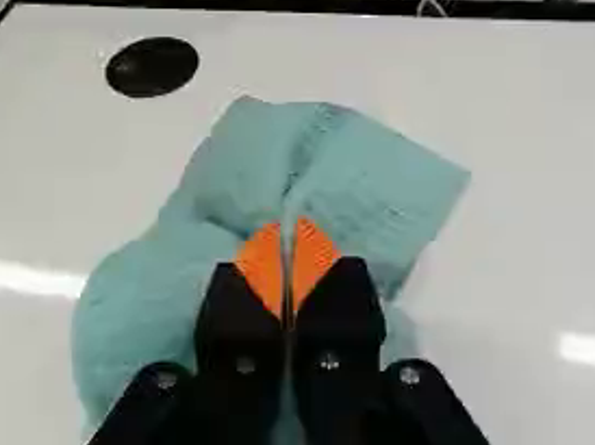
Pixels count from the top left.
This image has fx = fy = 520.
Pushing the green towel near <270, 163> to the black disc near <159, 66> moves it, in depth from the camera, farther
With the black disc near <159, 66> as the reference, the green towel near <270, 163> lies to the right in the picture.
Sliding the black disc near <159, 66> over to the green towel near <270, 163> would move it in the image in this vertical direction: down.
